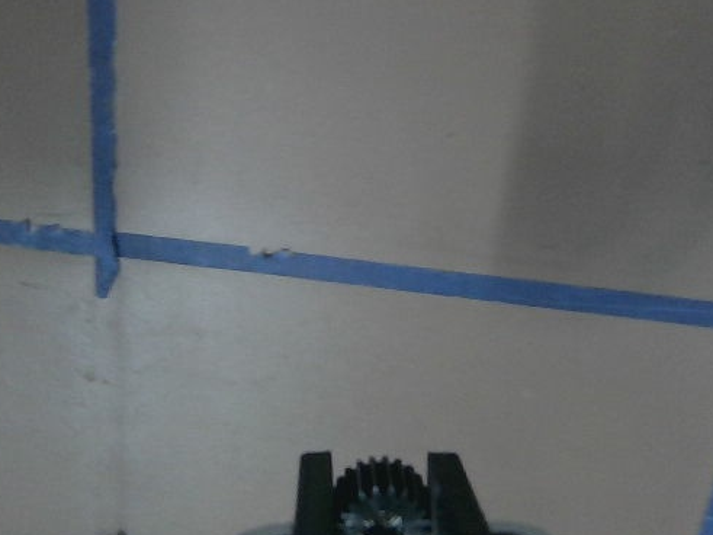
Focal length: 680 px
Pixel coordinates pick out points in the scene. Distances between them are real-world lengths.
Give me the direct distance from the point at <542, 149> to the point at <99, 518>. -> about 24.0 cm
what is distance between the point at <687, 343> and the point at <100, 111> -> about 22.8 cm
I'd like the distance from the camera to the point at <542, 149>. -> about 23.2 cm
Need depth of the point at <687, 343> from the camera. -> about 25.2 cm
What depth would a depth sensor at the camera report for the point at <99, 518>? -> about 29.5 cm
Looking at this photo, is the point at <477, 51> or the point at <246, 323> farther from where the picture was taken? -> the point at <246, 323>
